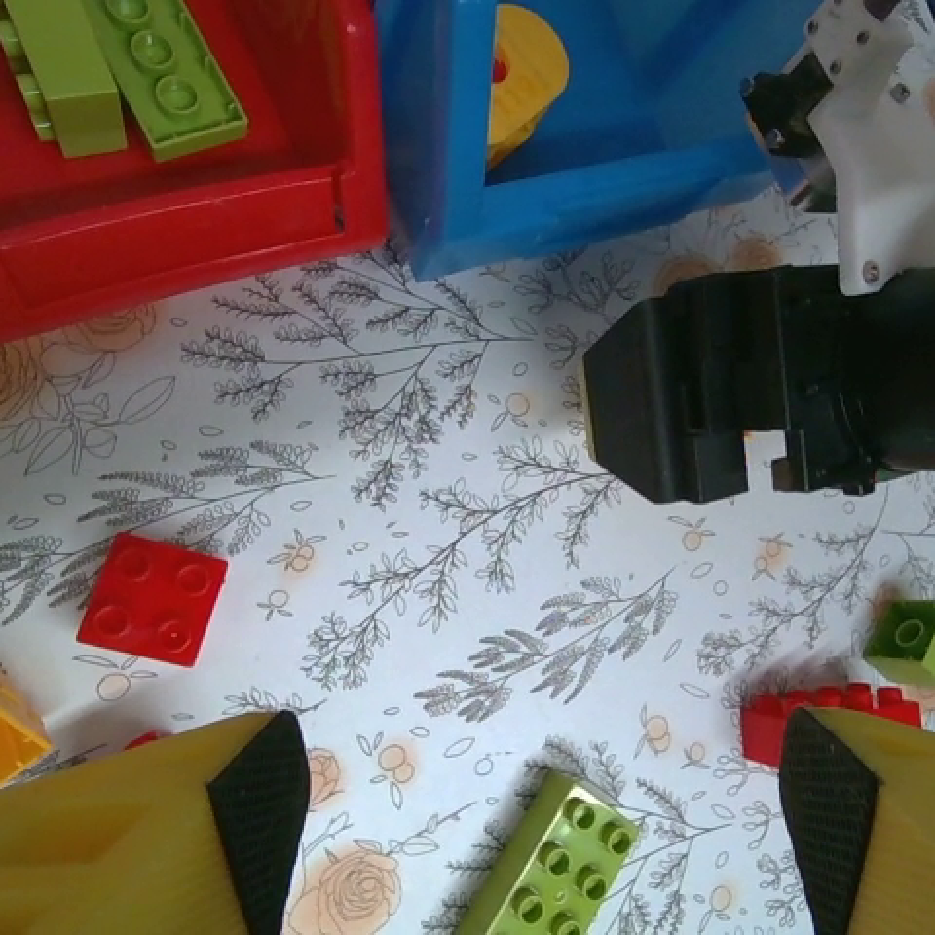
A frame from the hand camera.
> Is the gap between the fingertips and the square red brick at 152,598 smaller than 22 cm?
yes
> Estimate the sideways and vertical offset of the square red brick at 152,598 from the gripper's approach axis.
The sideways and vertical offset from the gripper's axis to the square red brick at 152,598 is 10.8 cm to the left and 5.3 cm down.
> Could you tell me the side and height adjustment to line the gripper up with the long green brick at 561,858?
Move 0.9 cm to the right and 14.9 cm down to align with the long green brick at 561,858.
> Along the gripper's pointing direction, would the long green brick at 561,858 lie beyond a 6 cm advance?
yes
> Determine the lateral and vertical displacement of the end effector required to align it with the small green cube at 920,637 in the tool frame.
To line the gripper up with the small green cube at 920,637 in its own frame, it should move 15.9 cm to the right and 12.6 cm down.
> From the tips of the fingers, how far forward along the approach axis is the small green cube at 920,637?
That'd be 18.0 cm.
